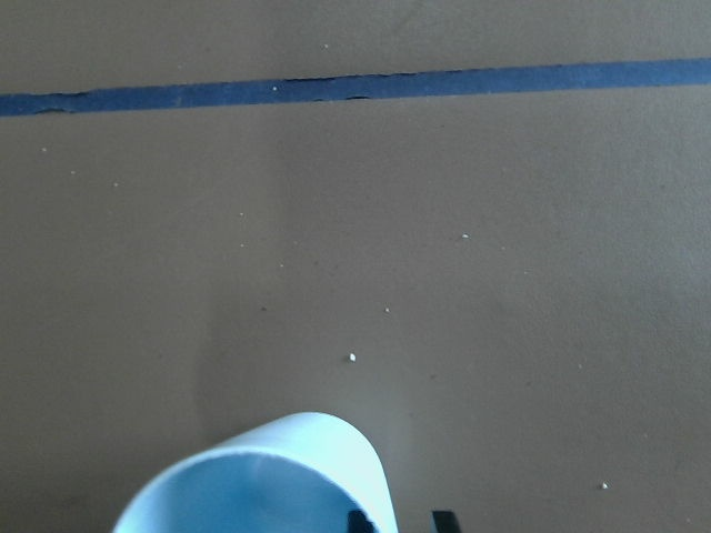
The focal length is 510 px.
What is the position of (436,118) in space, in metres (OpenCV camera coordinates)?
(0.032, -0.059, 0.206)

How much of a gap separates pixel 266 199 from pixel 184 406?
9.2 centimetres

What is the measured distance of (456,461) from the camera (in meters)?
0.20

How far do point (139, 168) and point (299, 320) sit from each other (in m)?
0.09

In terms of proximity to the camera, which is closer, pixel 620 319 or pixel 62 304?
pixel 620 319

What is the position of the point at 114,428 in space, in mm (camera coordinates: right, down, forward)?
(-101, 68, 214)

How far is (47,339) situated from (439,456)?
17.1 cm

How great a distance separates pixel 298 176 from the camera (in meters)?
0.21

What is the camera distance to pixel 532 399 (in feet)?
0.65

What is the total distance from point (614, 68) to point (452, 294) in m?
0.11

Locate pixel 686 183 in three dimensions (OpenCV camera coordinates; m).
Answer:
(0.126, -0.031, 0.196)

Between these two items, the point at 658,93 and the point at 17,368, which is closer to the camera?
the point at 658,93

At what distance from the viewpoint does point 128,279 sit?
216 millimetres

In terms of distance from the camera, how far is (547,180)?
0.20m

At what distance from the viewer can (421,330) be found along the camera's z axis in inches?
8.02

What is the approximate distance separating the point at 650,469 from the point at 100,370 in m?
0.22

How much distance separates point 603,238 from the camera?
7.82 inches

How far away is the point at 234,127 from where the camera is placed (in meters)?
0.21

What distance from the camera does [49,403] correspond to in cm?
21.7

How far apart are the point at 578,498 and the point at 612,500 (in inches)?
0.50
